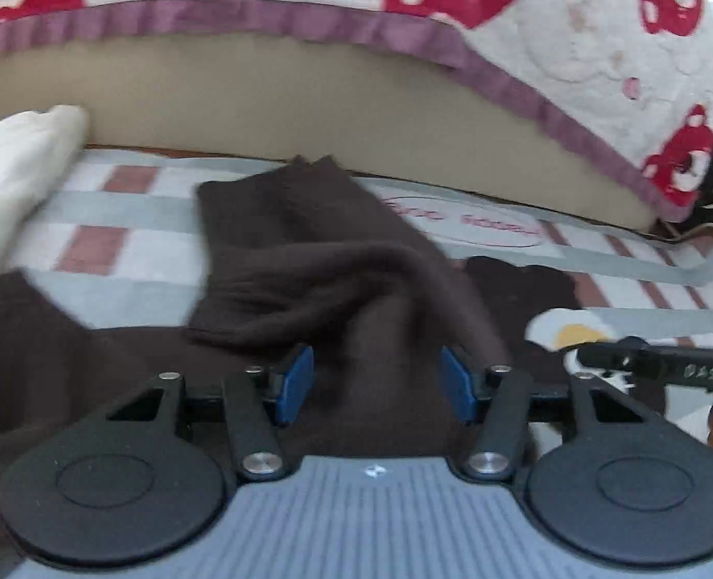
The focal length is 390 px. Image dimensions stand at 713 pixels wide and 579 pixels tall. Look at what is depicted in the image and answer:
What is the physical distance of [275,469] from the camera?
0.209 feet

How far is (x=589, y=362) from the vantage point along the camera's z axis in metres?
0.215

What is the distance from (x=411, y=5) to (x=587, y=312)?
0.441 metres

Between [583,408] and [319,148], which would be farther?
[319,148]

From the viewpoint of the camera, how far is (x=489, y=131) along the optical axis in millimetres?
507

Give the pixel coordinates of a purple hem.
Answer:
(507, 82)

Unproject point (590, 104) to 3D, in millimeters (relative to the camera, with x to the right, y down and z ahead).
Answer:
(355, -282, 459)

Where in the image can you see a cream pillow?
[12,170]

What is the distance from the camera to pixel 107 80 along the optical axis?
38.7cm

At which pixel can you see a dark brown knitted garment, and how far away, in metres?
[316, 263], 0.252 metres

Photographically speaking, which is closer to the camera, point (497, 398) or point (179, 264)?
point (497, 398)

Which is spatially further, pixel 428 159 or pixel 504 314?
pixel 428 159

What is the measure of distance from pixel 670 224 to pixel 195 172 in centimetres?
97.9

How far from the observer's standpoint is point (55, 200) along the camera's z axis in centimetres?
34.3

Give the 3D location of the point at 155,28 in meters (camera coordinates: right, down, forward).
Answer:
(-0.258, -0.320, 0.350)

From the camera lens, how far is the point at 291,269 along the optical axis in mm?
262

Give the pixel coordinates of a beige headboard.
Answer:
(291, 97)

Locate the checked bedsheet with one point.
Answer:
(126,221)

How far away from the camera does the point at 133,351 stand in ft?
0.810

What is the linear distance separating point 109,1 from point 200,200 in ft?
1.043

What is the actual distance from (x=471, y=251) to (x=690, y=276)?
0.659 metres

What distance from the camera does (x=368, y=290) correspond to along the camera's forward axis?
239 mm
